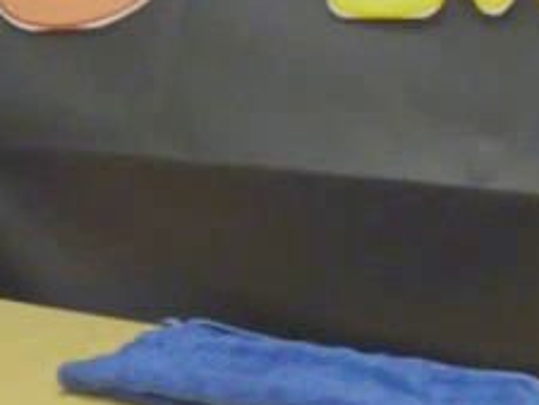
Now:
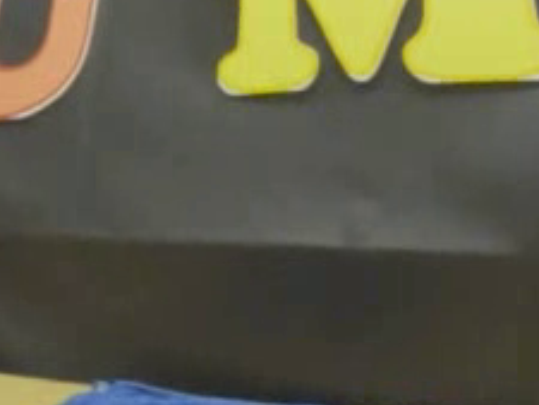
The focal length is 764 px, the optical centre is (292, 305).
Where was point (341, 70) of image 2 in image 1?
[470, 2]
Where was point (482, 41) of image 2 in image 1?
out of view
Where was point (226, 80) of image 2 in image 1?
[338, 1]
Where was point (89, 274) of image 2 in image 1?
[161, 202]
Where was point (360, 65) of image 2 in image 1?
out of view
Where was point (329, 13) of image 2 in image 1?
out of view
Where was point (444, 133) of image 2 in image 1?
out of view
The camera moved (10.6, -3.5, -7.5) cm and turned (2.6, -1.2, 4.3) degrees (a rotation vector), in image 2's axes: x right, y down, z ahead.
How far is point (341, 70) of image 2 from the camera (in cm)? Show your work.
In image 1: (470, 2)
Lens distortion: too large to triangulate
Depth by eye ≈ 73.2 cm
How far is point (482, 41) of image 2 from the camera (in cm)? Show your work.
In image 1: out of view, so can't triangulate
Depth by eye ≈ 65.7 cm
